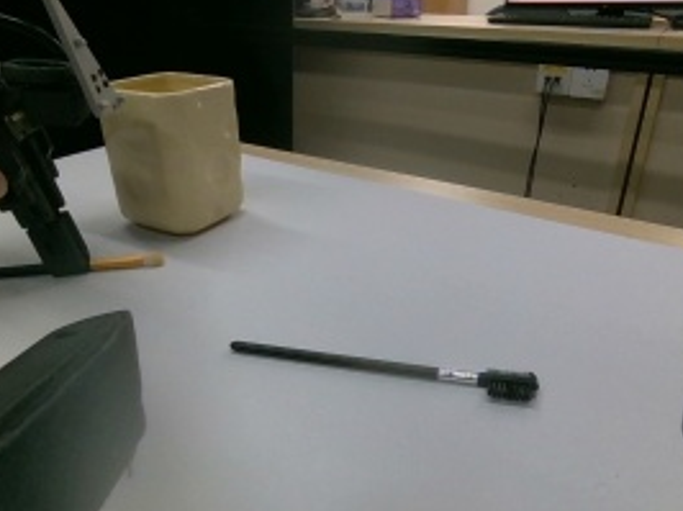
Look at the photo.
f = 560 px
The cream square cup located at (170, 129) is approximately 0.10 meters in width.
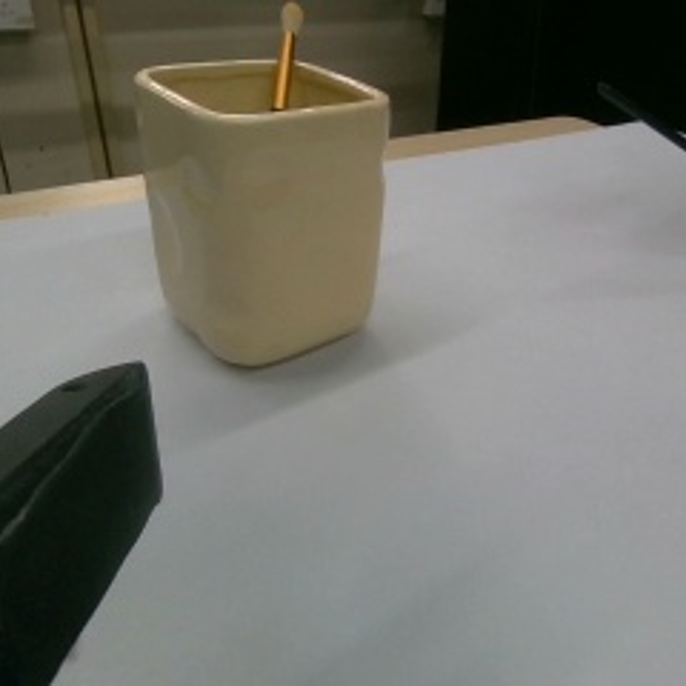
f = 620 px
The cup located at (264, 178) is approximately 0.10 meters in width.
